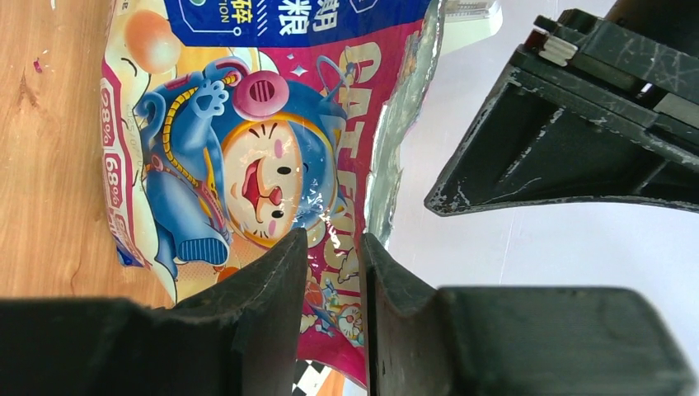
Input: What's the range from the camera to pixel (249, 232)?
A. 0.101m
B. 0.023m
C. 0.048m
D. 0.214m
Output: D
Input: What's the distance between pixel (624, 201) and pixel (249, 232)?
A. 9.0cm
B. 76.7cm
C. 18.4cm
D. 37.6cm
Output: C
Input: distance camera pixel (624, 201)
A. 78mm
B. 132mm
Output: B
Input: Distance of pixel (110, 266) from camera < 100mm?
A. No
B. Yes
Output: A
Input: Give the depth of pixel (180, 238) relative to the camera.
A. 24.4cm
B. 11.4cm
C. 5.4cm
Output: A
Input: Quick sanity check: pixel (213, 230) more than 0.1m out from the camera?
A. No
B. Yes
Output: B
